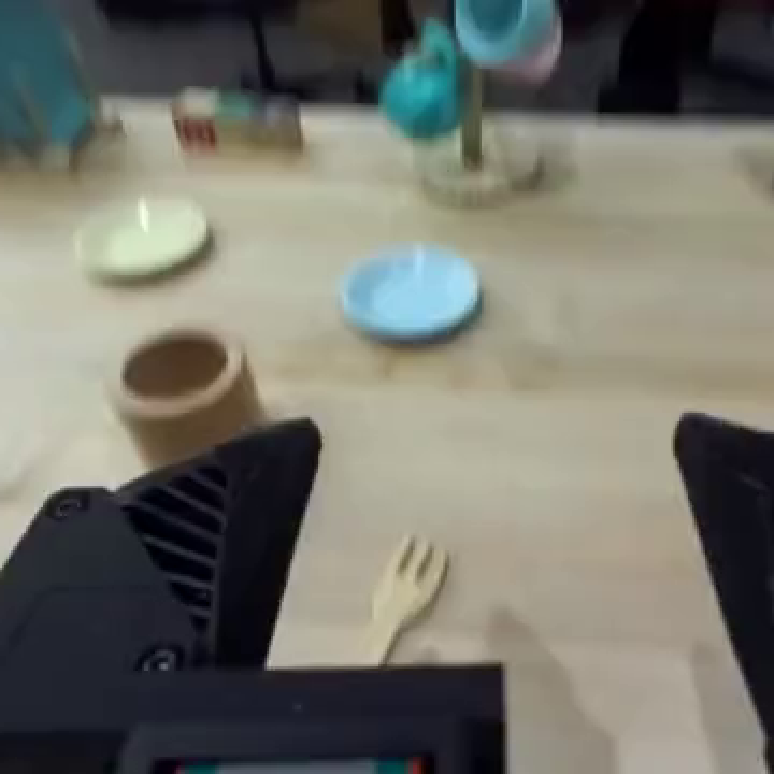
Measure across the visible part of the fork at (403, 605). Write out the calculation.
Real size ≈ 2.2 cm
Opposite edges: (374, 589), (420, 614)
Apparent size = √((420 - 374)² + (614 - 589)²) = 52 px
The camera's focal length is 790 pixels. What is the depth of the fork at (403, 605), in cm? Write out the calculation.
Depth = focal length · real size / apparent size = 790 · 2.2 / 52 = 33.4 cm
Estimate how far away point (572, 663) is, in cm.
29.9
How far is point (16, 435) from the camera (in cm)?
38.6
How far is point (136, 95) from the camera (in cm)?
253.4
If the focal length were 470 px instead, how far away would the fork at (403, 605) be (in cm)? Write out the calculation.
Depth = focal length · real size / apparent size = 470 · 2.2 / 52 = 19.9 cm
